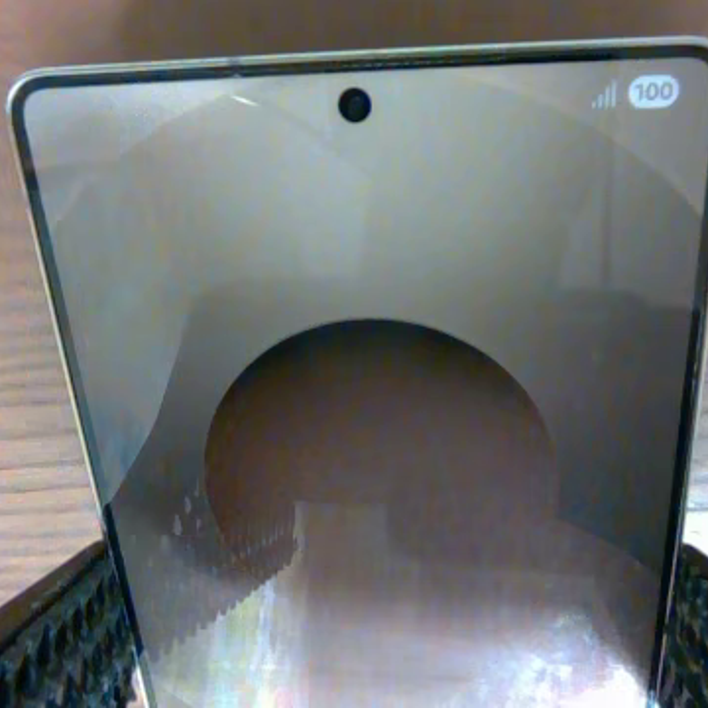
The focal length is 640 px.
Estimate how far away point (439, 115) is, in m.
0.069
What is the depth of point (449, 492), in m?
0.087
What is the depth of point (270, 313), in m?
0.079
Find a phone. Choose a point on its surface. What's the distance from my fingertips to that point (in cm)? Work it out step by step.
Where the fingertips would meet: pixel (401, 581), depth: about 9.5 cm
Phone: pixel (378, 242), depth: about 7.5 cm
Ahead = object depth - fingertip depth = 7.5 - 9.5 = -2.0 cm
Right of the fingertips: about -0.2 cm
Down from the fingertips: about -4.7 cm
Total distance = sqrt(ahead^2 + right^2 + down^2) = sqrt((-2.0)^2 + (-0.2)^2 + (-4.7)^2) = 5.1 cm
